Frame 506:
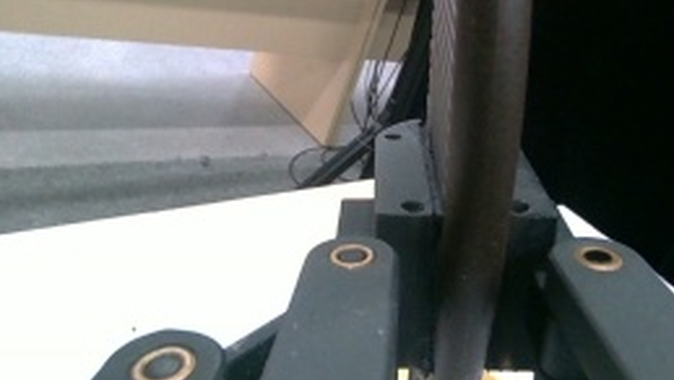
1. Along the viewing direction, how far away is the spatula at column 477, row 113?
I'd say 6.9 cm.
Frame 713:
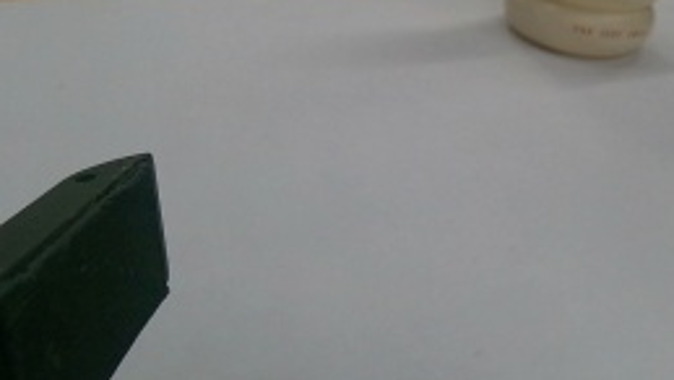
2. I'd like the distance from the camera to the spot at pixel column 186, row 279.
Looks like 19.6 cm.
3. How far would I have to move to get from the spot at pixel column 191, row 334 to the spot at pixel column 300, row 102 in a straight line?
My estimate is 15.2 cm.
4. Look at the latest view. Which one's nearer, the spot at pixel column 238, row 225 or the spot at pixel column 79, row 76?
Pretty sure it's the spot at pixel column 238, row 225.
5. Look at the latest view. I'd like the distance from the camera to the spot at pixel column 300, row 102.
Depth: 29.9 cm.
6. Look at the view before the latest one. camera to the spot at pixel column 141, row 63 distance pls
205.8 cm or so.
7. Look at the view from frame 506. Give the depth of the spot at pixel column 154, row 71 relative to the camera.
Roughly 203.4 cm.
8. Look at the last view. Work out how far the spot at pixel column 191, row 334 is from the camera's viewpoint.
Close to 17.8 cm.
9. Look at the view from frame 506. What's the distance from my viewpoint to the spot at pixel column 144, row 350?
Close to 6.4 cm.
